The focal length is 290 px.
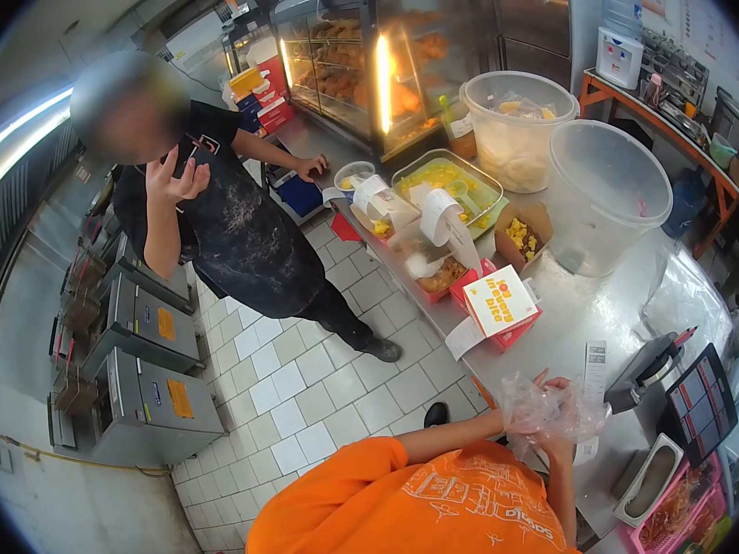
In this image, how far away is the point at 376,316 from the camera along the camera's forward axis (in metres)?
1.552

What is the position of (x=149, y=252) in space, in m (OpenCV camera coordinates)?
(-0.436, -0.048, 0.436)

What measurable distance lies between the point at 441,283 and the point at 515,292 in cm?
17.0

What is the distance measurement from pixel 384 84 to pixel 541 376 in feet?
2.623

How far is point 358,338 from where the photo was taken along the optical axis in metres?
1.348

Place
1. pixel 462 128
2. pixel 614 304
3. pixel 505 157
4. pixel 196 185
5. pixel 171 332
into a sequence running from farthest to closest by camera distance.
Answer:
pixel 171 332, pixel 462 128, pixel 505 157, pixel 614 304, pixel 196 185

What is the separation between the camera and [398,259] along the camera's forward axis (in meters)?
0.689

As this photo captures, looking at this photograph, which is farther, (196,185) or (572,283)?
(572,283)

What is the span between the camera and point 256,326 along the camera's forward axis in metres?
1.740

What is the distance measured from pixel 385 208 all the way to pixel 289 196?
52.21 inches

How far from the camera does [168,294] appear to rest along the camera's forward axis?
1611 millimetres

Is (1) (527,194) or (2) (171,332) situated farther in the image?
(2) (171,332)

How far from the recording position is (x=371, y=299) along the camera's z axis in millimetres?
1586

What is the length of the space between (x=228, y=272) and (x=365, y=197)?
0.529 m

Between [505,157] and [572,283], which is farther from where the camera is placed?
[505,157]

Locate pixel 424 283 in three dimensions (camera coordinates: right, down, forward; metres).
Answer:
(0.119, 0.014, 0.606)

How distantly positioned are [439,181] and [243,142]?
67.5 centimetres

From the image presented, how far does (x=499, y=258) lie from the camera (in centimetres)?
62.7

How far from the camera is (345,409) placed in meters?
1.326

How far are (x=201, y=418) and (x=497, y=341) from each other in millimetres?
1453

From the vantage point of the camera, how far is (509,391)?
0.325 metres

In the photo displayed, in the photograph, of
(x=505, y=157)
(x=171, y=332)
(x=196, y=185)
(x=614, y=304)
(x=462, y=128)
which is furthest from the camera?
(x=171, y=332)

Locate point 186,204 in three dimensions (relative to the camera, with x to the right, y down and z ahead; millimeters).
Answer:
(-509, -200, 652)
